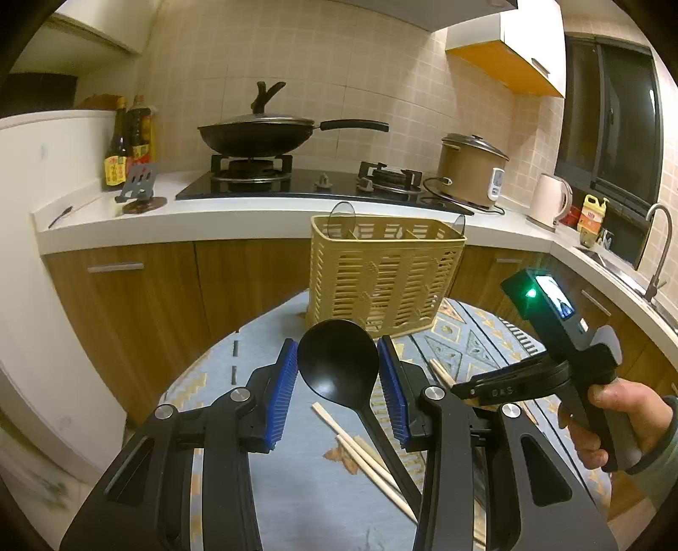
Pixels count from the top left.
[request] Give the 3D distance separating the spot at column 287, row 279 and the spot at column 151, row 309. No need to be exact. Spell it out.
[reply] Twenty-nine centimetres.
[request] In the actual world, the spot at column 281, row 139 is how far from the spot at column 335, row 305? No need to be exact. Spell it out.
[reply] Forty-six centimetres.
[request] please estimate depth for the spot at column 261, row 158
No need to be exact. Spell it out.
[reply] Sixty-four centimetres.
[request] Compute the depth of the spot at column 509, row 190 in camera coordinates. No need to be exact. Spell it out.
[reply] One hundred fifteen centimetres.
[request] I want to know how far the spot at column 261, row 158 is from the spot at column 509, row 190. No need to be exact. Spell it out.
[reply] One hundred twenty-seven centimetres.
